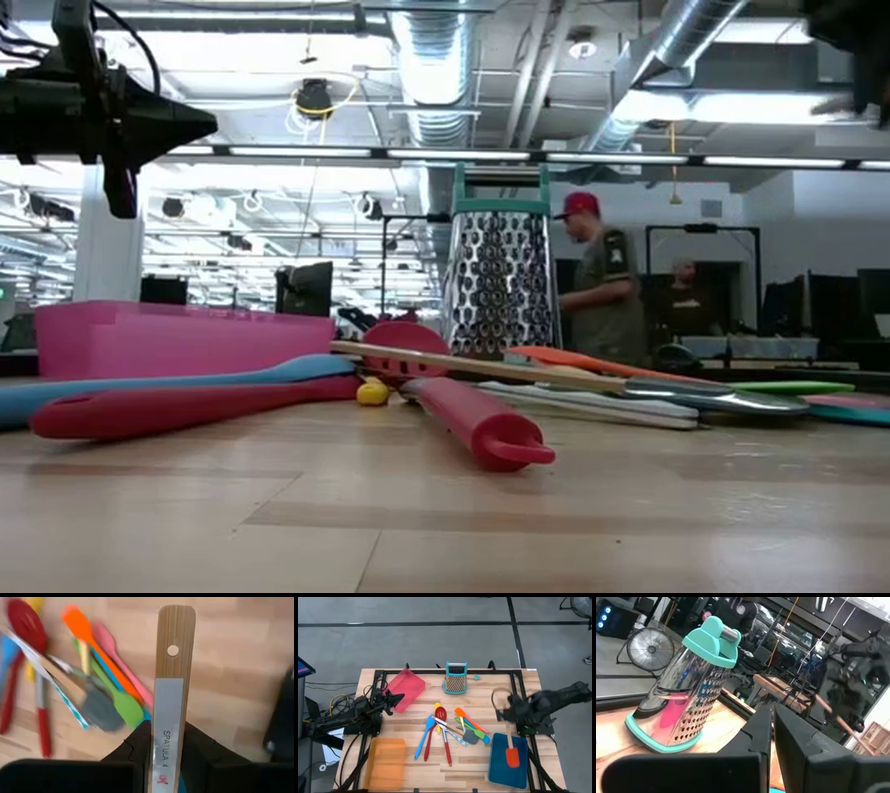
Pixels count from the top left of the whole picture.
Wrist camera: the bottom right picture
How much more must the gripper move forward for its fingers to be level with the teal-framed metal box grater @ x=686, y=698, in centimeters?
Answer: Roughly 23.0cm.
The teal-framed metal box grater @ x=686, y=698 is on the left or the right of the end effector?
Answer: I'm going with left.
